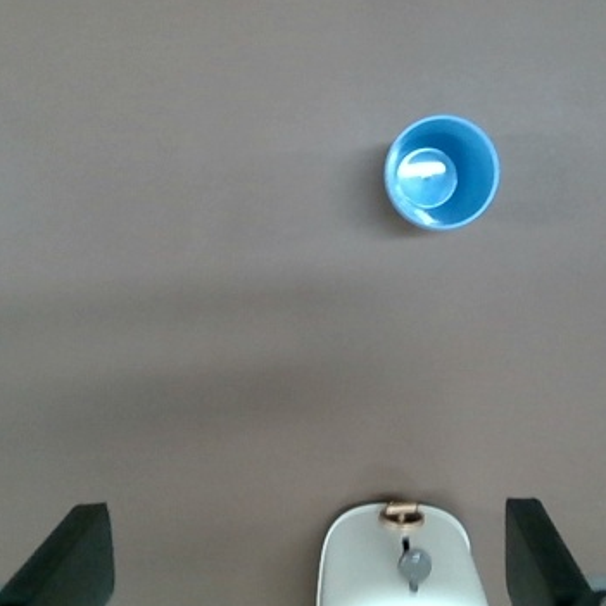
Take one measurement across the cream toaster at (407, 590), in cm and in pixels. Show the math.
Actual size ≈ 13.5 cm
Edge pixels: (316, 590), (484, 590)
Apparent size = 484 - 316 = 168 px
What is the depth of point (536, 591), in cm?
12.4
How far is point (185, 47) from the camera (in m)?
0.578
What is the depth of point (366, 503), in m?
0.620
